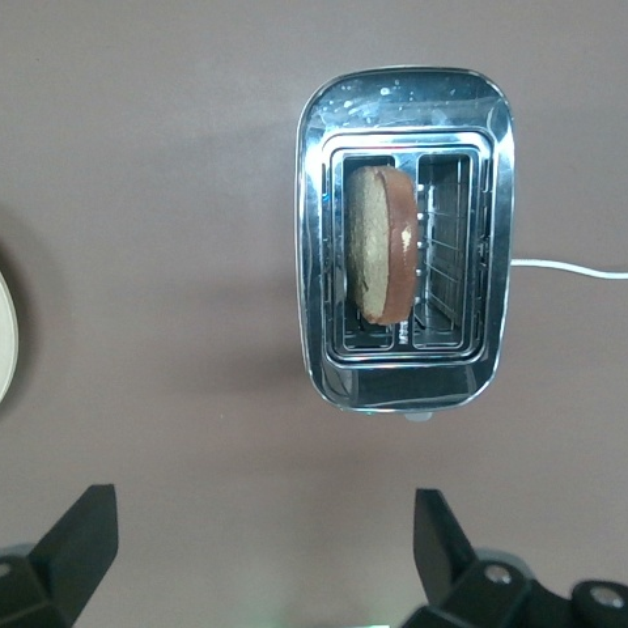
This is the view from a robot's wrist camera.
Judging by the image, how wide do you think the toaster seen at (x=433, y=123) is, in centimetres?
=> 15.4
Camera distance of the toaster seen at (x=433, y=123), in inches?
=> 13.3
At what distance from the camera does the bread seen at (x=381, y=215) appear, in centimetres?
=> 32.3
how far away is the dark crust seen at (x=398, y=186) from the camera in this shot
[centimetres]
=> 31.0
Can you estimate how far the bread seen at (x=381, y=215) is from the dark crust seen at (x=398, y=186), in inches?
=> 0.8
